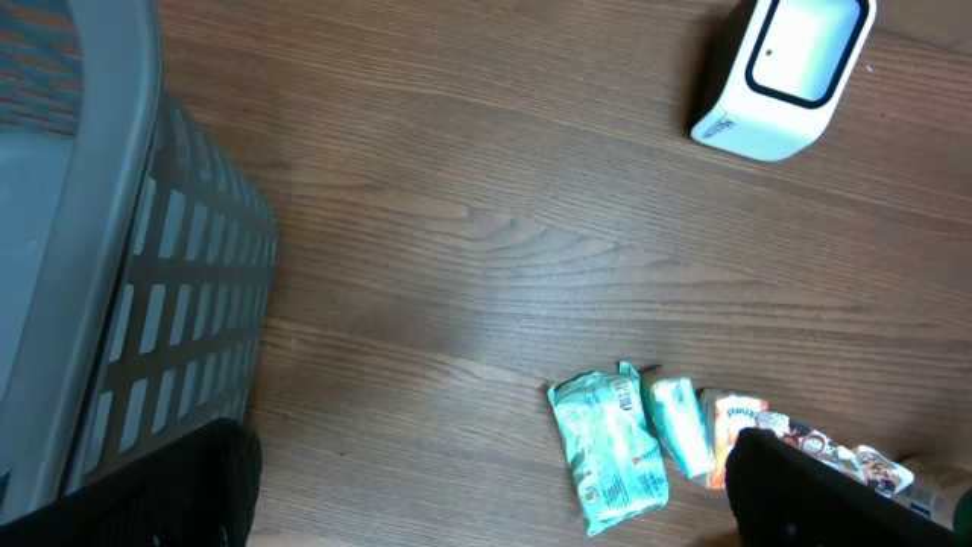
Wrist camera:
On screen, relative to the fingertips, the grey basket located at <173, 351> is higher.
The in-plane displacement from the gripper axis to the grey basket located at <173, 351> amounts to 13.1 cm to the left and 4.6 cm down.
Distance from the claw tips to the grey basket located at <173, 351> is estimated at 17.0 cm.
